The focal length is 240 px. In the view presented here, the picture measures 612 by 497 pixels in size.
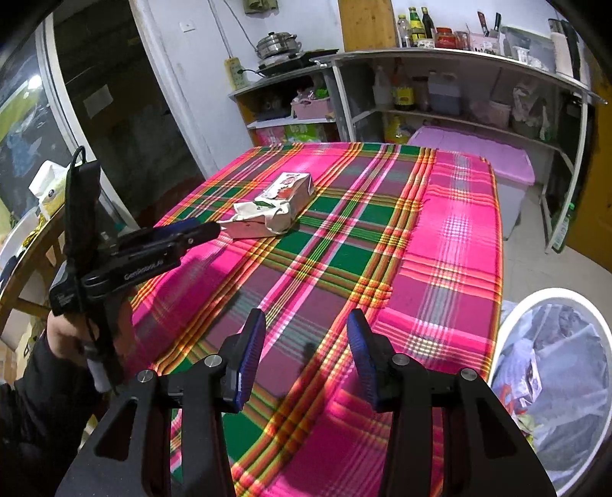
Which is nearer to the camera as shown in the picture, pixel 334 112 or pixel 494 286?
pixel 494 286

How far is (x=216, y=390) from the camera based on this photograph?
6.6cm

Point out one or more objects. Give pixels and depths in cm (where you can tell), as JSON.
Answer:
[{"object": "white bin", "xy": [574, 302]}, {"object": "purple-lidded box", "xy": [497, 157]}, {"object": "wooden side table", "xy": [34, 245]}, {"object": "flat white-and-red juice carton", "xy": [289, 187], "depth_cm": 30.6}]

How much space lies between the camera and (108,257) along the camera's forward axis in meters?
0.144

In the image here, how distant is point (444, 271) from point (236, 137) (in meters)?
1.492

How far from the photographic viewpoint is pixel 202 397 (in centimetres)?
5.9

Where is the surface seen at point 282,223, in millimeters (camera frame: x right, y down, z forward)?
(-26, -41, 278)

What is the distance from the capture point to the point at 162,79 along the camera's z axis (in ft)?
2.916

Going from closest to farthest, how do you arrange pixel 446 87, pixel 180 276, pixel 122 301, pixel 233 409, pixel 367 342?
1. pixel 233 409
2. pixel 367 342
3. pixel 122 301
4. pixel 180 276
5. pixel 446 87

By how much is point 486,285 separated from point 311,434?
0.192 metres

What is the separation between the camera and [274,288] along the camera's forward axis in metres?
0.237

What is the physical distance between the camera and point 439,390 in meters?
0.063

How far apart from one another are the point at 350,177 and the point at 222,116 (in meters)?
1.266

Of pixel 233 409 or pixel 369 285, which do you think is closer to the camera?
pixel 233 409

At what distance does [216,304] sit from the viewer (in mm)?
243

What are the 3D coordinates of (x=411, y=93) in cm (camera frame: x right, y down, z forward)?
(52.6, -80.5, 85.8)

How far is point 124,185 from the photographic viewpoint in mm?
2193

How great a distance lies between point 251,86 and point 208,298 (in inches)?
51.69
